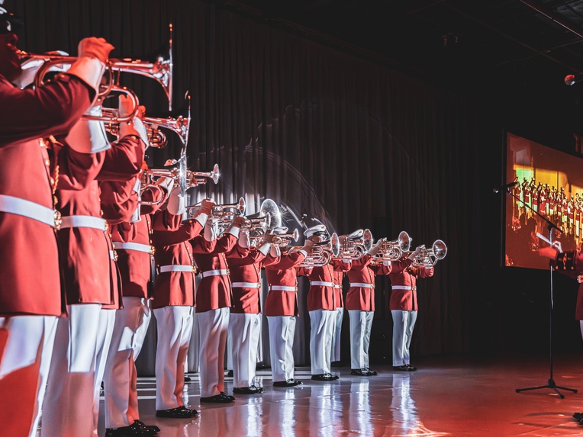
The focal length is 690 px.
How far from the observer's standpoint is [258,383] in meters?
7.70

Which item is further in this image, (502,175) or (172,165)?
(502,175)

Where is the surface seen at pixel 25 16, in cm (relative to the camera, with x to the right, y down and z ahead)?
(-295, -224, 764)

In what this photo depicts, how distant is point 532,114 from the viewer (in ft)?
48.6

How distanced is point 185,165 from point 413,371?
21.3ft

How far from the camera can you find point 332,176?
37.2 feet

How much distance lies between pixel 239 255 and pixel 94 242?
10.6 ft

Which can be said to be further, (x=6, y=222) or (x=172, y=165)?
(x=172, y=165)

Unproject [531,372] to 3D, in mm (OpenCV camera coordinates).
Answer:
(3457, 2220, 9822)

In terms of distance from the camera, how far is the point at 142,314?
15.1 ft

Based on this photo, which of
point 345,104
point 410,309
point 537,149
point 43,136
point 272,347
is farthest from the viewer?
point 537,149

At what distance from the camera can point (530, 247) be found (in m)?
14.1

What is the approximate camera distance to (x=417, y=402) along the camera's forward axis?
6.37 metres

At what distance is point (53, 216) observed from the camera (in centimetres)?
236

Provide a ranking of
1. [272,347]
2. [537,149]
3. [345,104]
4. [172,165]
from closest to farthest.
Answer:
1. [172,165]
2. [272,347]
3. [345,104]
4. [537,149]

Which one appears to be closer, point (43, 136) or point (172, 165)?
point (43, 136)

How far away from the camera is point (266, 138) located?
1032 centimetres

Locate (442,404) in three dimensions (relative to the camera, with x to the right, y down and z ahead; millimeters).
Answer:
(1390, 1708, 6273)

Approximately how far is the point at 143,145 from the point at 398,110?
32.9 feet

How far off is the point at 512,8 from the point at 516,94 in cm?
321

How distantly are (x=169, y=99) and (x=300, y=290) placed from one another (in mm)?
7812

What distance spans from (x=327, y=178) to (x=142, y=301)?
7014 mm

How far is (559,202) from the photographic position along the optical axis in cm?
1449
